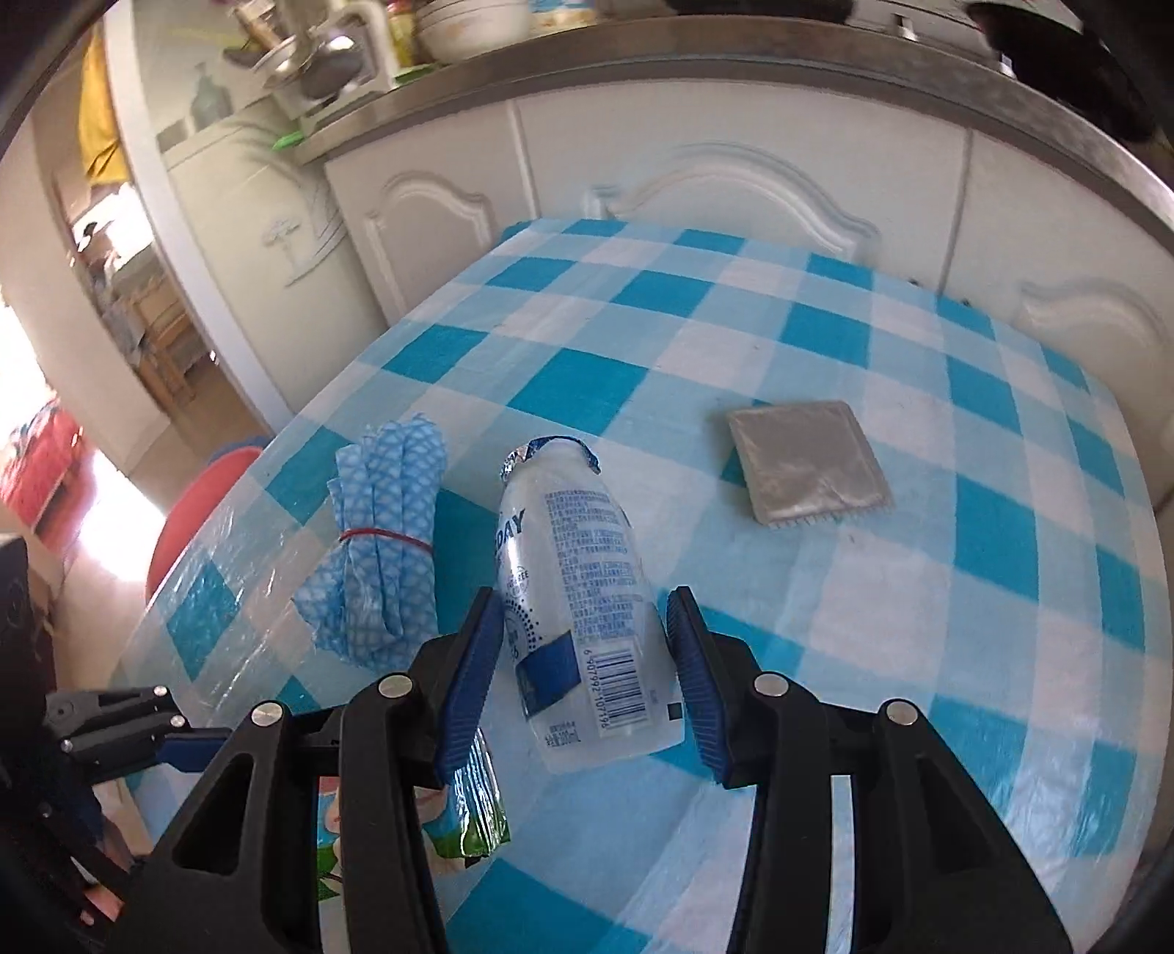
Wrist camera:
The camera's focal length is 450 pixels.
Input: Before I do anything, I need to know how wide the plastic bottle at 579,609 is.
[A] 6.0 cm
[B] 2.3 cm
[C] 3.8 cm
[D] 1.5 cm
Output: C
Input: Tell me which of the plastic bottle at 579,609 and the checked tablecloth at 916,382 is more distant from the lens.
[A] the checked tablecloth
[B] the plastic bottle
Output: A
